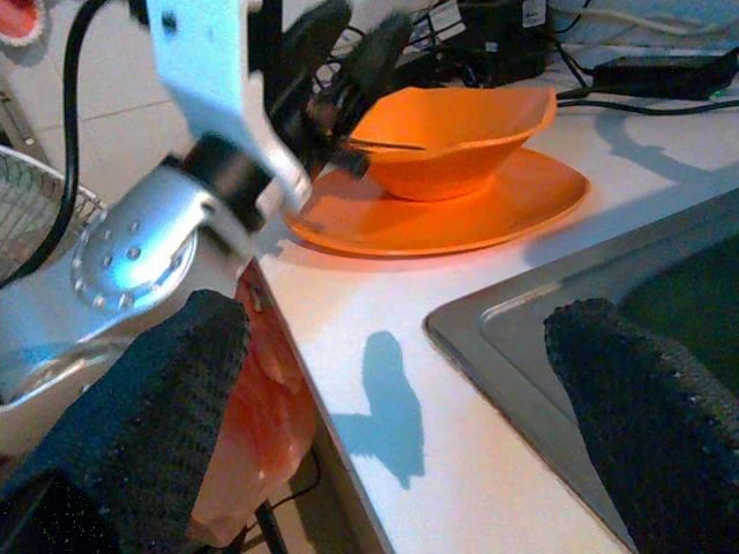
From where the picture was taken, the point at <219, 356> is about 87 mm away.
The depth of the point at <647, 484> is 69 mm.
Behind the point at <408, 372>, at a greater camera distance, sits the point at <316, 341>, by 35 mm.
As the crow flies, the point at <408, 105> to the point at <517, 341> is 283 mm.
